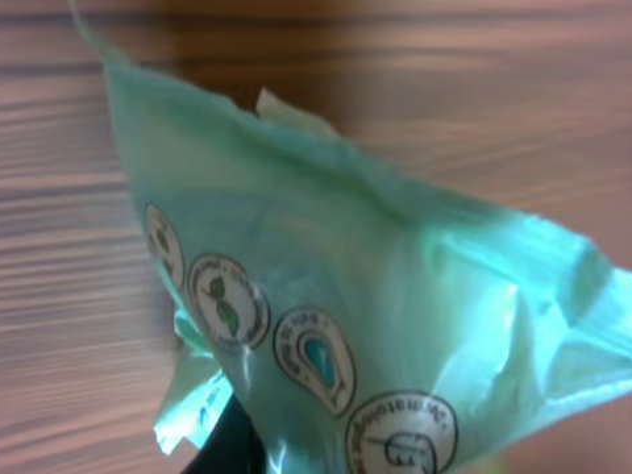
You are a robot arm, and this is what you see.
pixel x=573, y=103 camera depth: 0.111 m
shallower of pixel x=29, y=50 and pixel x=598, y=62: Pixel x=29, y=50
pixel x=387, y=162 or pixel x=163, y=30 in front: Pixel x=163, y=30
